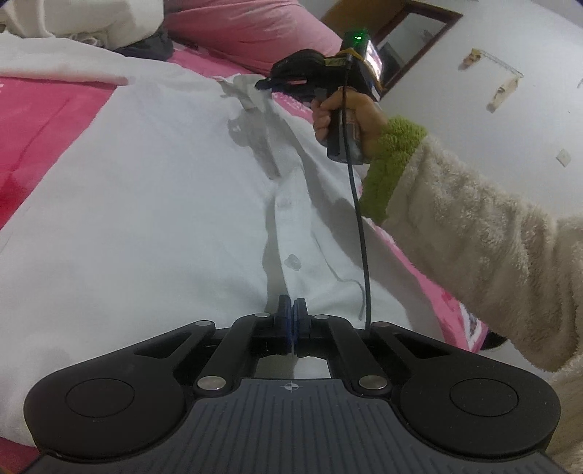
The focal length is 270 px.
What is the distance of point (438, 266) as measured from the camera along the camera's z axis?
0.867 ft

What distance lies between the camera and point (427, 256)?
0.273 m

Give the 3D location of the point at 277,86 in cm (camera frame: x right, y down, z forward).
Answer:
(-2.4, -21.8, 34.4)

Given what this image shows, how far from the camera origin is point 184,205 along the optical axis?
18.2cm

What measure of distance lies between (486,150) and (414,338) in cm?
170.1

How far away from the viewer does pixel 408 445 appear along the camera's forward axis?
4.0 centimetres

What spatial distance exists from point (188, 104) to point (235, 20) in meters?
0.401

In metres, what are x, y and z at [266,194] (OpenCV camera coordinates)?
(-0.027, -0.046, 0.266)

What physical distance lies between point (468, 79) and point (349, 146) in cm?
183.3

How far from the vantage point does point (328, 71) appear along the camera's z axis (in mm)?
281

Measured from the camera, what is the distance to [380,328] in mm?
91

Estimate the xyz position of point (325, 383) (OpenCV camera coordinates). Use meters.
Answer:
(0.008, 0.036, 0.063)

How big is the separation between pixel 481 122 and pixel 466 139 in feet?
0.531

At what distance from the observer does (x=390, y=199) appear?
0.921 ft

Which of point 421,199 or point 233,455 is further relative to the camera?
point 421,199

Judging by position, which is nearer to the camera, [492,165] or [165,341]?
[165,341]

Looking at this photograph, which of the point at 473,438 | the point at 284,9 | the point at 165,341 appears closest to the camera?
the point at 473,438

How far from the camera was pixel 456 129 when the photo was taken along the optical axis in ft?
4.628

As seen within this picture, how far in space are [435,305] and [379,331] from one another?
13.89 inches

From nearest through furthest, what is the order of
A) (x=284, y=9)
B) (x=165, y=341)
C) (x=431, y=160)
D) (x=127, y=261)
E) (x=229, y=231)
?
(x=165, y=341) < (x=127, y=261) < (x=229, y=231) < (x=431, y=160) < (x=284, y=9)

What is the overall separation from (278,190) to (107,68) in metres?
0.257

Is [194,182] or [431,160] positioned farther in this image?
[431,160]

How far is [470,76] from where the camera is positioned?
1329 mm
